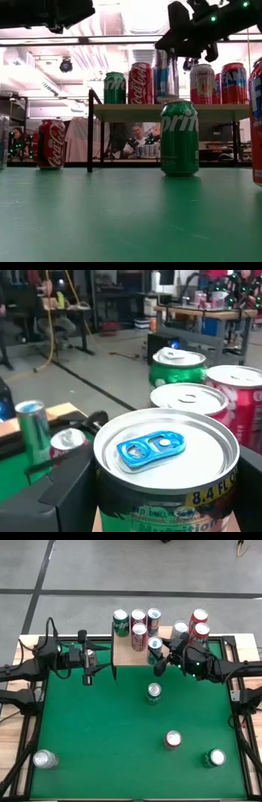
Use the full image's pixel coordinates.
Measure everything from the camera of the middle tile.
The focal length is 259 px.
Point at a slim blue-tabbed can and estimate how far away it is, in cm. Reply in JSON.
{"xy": [167, 478], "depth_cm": 7.8}
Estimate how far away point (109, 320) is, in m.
5.28
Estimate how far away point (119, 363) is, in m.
3.80
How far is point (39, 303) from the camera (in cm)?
363.4
